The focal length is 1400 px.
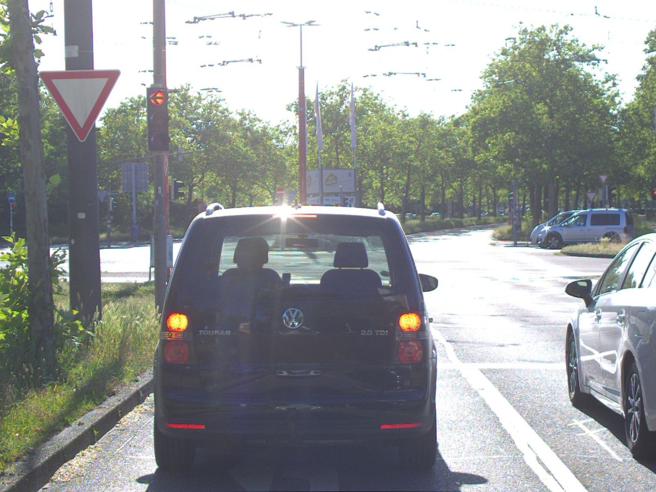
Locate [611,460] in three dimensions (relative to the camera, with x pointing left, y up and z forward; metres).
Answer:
(-1.83, -1.37, 9.05)

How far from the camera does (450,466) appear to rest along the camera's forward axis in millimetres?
8396

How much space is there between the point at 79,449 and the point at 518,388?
5.32 m

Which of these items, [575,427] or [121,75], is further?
[121,75]

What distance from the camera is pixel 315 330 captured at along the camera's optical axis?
7.98 metres

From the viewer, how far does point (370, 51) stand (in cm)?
3099

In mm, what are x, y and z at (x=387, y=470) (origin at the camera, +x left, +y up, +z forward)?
(-357, -1348, 8477)

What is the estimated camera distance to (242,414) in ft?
26.1

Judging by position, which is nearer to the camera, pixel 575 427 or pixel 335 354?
pixel 335 354

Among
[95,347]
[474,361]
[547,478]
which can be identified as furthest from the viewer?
[474,361]

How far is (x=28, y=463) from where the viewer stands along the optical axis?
818cm

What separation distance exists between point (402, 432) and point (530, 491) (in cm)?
82

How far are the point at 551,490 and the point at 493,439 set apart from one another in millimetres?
1941

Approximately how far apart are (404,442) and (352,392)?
0.42 metres

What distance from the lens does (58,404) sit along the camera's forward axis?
10447mm

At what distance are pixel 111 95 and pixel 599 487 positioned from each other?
8016 millimetres

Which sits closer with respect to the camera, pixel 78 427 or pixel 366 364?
pixel 366 364

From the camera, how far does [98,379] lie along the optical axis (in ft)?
40.0

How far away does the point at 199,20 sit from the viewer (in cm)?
2593

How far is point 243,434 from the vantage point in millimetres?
7981

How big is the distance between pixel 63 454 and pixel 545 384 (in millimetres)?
6204

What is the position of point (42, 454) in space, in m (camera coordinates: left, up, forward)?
(1.70, -1.23, 8.37)

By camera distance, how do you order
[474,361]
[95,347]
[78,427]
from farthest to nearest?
[474,361] > [95,347] > [78,427]
